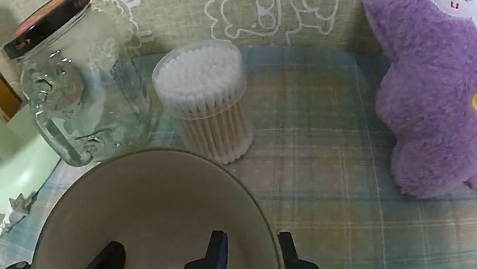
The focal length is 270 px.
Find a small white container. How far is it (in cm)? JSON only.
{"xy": [200, 83], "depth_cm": 14.0}
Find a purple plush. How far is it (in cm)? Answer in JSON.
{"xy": [440, 7], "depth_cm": 9.9}
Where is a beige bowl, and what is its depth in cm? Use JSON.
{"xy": [161, 203], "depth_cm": 13.5}
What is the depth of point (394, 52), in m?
0.141
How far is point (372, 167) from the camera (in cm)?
17.7
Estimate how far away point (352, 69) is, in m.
0.224
